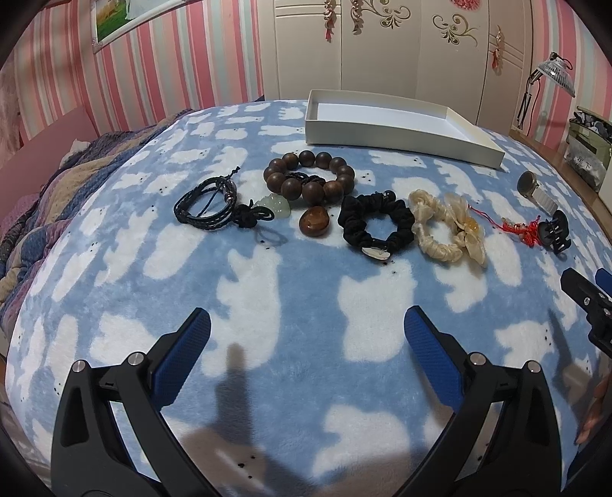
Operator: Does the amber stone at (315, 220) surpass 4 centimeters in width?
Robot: no
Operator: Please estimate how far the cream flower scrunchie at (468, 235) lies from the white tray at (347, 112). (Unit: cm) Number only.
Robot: 36.3
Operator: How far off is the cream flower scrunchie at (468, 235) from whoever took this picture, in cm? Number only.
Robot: 15.3
